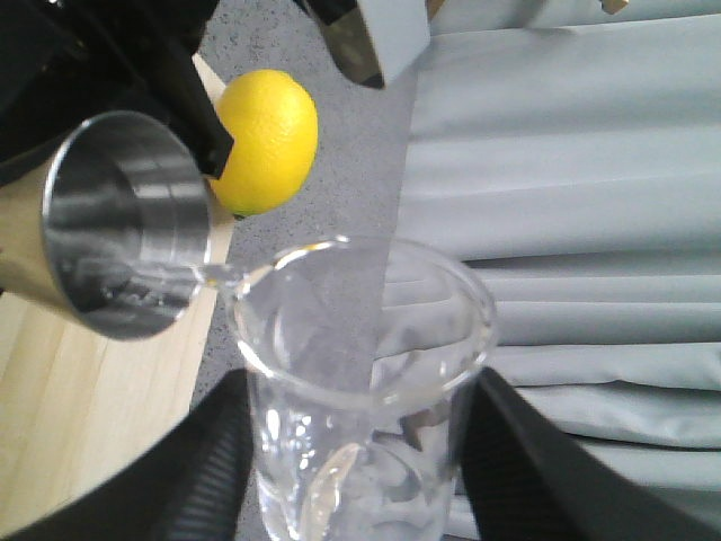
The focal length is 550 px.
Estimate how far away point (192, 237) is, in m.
0.137
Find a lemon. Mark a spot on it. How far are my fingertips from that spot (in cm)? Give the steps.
Where the fingertips would meet: pixel (367, 408), depth ≈ 11.7 cm
Lemon: pixel (268, 113), depth ≈ 30.0 cm
Forward = object depth − fingertip depth = 30.0 − 11.7 = 18.3 cm
Right of the fingertips ≈ -5.3 cm
Down from the fingertips ≈ -11.1 cm
Distance = √(forward² + right² + down²) = √(18.3² + (-5.3)² + (-11.1)²) = 22.0 cm
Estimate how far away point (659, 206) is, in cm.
59.9
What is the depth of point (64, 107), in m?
0.134
